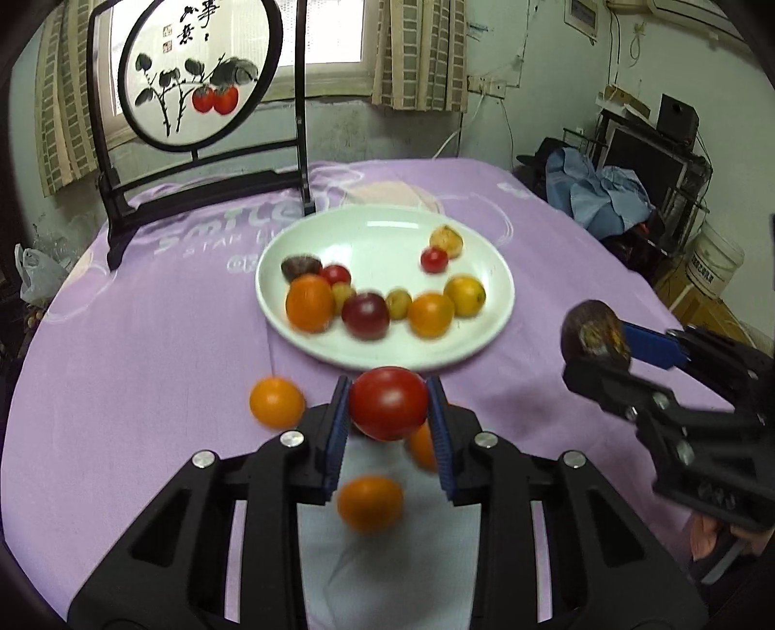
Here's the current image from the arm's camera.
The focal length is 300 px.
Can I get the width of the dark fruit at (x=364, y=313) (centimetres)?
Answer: Roughly 3.6 centimetres
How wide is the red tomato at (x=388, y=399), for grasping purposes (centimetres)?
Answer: Roughly 2.9 centimetres
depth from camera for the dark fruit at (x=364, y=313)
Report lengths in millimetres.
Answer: Roughly 229 millimetres
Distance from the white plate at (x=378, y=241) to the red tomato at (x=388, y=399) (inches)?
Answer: Roughly 11.1 inches
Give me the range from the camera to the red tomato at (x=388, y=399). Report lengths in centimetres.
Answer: Roughly 10.0 centimetres
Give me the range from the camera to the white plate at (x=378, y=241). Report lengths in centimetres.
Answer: Roughly 35.7 centimetres
